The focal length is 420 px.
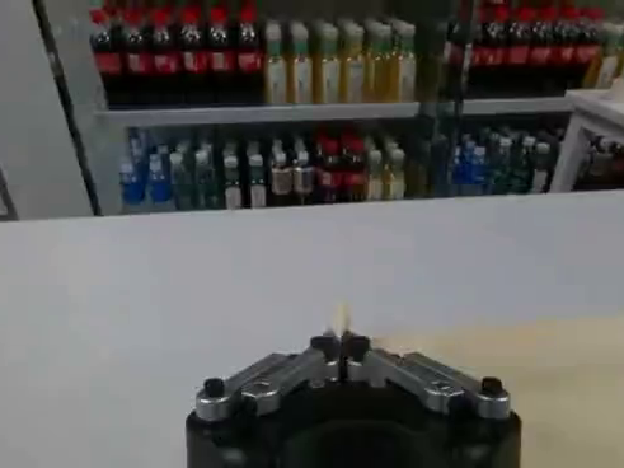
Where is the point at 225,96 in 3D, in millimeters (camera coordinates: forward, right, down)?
(1161, -239, -380)

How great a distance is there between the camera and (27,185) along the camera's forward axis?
180.6 cm

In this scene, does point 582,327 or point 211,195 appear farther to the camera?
point 211,195

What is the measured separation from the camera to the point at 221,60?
1105 millimetres

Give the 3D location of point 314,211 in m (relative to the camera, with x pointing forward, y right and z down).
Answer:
(0.480, 0.003, -0.025)

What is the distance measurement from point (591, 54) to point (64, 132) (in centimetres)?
192.0

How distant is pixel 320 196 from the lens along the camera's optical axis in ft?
4.325

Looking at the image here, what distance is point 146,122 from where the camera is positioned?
1132 millimetres

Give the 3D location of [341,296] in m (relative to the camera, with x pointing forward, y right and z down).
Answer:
(0.348, 0.024, 0.052)

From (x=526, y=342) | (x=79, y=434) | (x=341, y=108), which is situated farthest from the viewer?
(x=341, y=108)

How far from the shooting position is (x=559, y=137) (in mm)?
1386

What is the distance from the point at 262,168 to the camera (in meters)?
1.251

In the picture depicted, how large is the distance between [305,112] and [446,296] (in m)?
0.918

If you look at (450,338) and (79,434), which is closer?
(79,434)

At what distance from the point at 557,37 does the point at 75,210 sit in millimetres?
1966

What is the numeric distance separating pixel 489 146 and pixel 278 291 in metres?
1.206

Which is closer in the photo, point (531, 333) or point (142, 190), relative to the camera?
point (531, 333)

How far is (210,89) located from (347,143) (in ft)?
1.393

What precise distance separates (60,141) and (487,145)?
1669 mm

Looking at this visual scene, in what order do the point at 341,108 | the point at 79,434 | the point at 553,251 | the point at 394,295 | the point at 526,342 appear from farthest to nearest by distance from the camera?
the point at 341,108 → the point at 553,251 → the point at 394,295 → the point at 526,342 → the point at 79,434

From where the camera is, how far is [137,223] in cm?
45.6

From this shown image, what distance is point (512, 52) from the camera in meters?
1.200

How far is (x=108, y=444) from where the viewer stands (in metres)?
0.233
